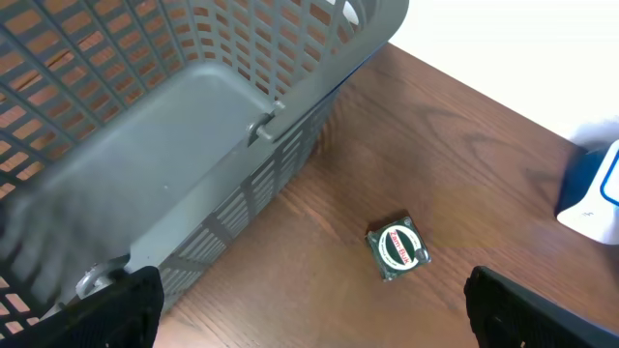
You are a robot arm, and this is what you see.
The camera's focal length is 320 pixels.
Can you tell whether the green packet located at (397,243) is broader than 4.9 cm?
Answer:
Yes
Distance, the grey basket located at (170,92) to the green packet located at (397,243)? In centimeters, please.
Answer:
The grey basket located at (170,92) and the green packet located at (397,243) sit about 39.2 cm from each other.
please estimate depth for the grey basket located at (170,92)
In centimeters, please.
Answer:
The distance between the lens and the grey basket located at (170,92) is 47.2 cm.
